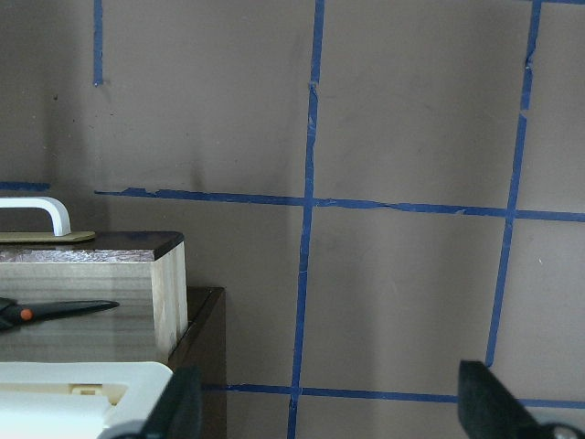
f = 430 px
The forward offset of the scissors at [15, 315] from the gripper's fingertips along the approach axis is 171mm.
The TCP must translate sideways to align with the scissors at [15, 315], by 234mm left.
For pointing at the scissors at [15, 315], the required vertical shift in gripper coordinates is down.
